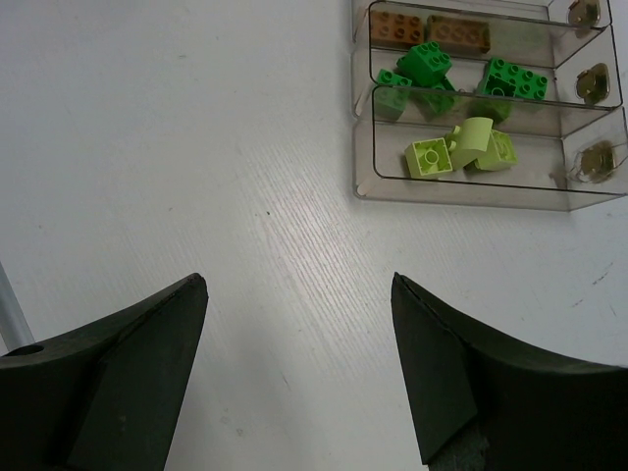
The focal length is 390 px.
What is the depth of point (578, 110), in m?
0.339
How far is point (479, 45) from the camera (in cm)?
38.0
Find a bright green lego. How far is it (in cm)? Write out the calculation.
Position in the image: (426, 156)
Edge pixels: (407, 164), (448, 155)
Span in pixels = √((448 − 407)² + (164 − 155)²) = 42 px
Actual span ≈ 3.8 cm
Distance from the camera = focal length × actual span ÷ span in pixels = 390 × 3.8 ÷ 42 = 35.3 cm
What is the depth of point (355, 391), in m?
0.322
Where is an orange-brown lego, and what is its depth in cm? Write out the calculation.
Position in the image: (458, 36)
Edge pixels: (428, 31), (490, 41)
Span in pixels = √((490 − 428)² + (41 − 31)²) = 63 px
Actual span ≈ 6.1 cm
Distance from the camera = focal length × actual span ÷ span in pixels = 390 × 6.1 ÷ 63 = 37.8 cm
